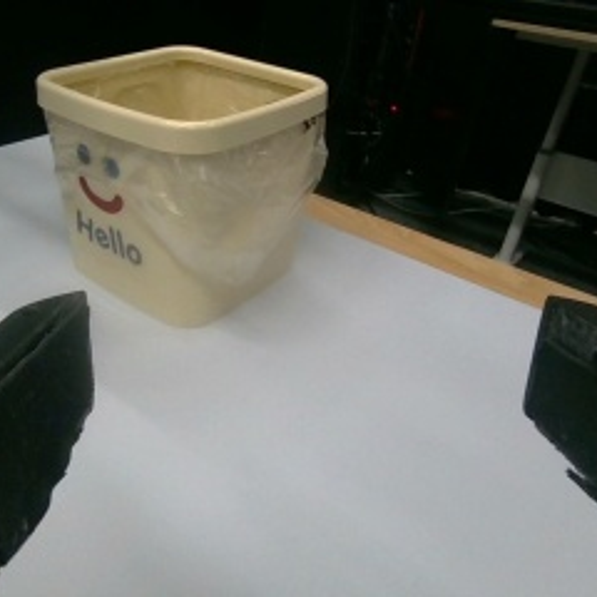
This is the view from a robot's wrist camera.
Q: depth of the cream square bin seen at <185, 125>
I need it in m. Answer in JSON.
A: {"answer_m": 0.295}
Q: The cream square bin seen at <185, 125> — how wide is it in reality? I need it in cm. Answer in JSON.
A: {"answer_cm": 19.2}
